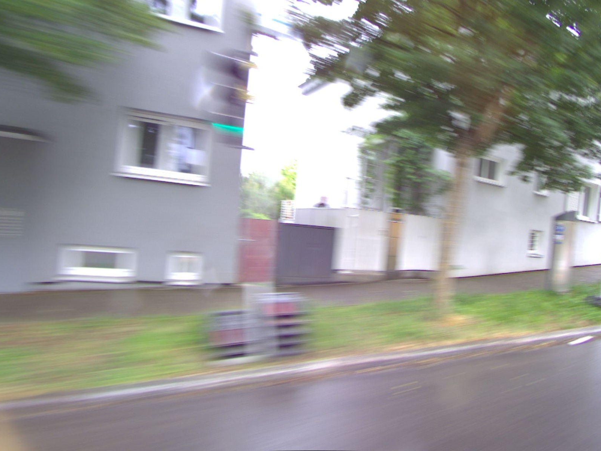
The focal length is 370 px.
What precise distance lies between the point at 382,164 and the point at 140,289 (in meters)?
8.03

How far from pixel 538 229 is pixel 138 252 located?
11507 mm

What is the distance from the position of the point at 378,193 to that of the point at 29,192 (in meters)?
8.93

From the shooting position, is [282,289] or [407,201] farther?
[407,201]

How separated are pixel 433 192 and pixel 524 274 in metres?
3.42

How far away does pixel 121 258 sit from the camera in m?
7.20

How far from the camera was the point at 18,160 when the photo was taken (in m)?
6.57

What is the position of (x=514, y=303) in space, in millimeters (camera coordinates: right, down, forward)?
(3559, 1246, 5985)

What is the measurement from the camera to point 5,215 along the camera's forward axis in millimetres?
6538

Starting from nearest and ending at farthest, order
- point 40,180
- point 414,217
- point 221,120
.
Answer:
1. point 221,120
2. point 40,180
3. point 414,217

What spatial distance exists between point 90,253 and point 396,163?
7604 mm

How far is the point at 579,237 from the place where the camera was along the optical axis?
12522 mm

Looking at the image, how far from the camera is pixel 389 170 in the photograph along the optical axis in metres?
10.3

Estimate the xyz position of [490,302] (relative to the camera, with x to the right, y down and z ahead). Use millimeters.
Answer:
(3333, 1298, 6321)

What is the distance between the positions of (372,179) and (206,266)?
6824 mm

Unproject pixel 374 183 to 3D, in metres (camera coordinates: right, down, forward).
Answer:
(2.45, -1.32, 12.19)

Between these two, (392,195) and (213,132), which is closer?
(213,132)

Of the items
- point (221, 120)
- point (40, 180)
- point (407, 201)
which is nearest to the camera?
point (221, 120)

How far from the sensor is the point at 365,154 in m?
11.6

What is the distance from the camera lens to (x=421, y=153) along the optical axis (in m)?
10.2

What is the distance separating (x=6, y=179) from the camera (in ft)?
21.4

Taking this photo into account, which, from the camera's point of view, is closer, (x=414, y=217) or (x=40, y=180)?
(x=40, y=180)

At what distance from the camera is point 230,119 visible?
3906 mm
